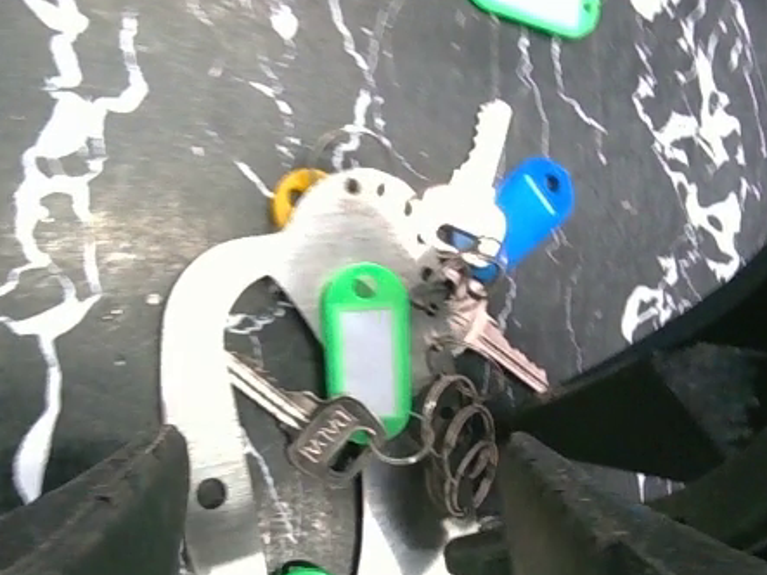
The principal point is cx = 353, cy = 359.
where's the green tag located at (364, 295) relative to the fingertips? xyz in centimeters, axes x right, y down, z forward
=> (0.5, -3.5, 5.2)
